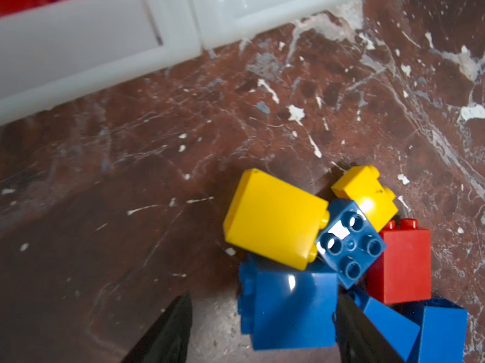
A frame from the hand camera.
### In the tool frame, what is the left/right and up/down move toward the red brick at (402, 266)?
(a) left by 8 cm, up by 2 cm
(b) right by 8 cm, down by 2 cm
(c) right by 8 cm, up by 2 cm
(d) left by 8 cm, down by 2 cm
b

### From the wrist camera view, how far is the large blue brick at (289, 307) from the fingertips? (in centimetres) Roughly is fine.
2 cm

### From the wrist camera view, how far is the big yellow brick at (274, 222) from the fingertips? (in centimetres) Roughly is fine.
3 cm

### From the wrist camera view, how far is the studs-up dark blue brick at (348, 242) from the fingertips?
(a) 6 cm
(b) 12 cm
a

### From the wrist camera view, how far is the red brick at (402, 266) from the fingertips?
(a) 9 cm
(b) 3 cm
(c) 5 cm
a

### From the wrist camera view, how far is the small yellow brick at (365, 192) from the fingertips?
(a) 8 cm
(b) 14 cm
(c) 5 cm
a

